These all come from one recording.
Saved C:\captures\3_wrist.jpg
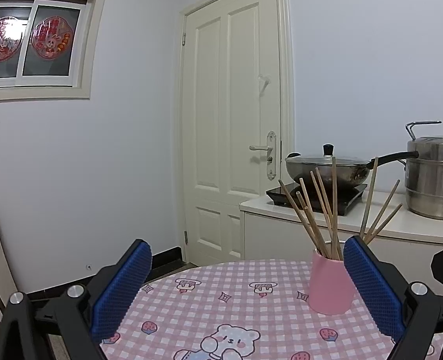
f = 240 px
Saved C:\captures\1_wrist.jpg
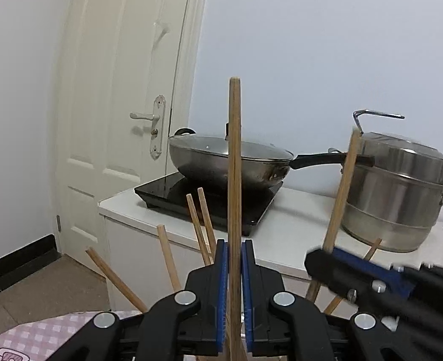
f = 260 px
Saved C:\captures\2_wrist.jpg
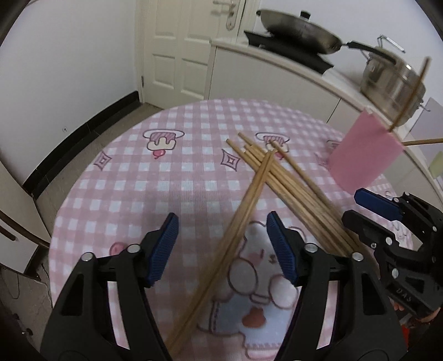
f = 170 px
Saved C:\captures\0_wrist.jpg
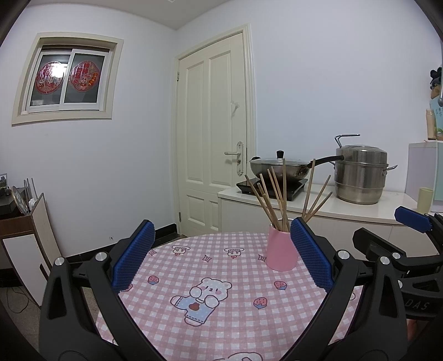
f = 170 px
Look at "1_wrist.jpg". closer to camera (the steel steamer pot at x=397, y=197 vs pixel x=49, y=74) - the steel steamer pot at x=397, y=197
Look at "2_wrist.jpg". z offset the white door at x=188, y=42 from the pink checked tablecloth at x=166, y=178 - 70.6 cm
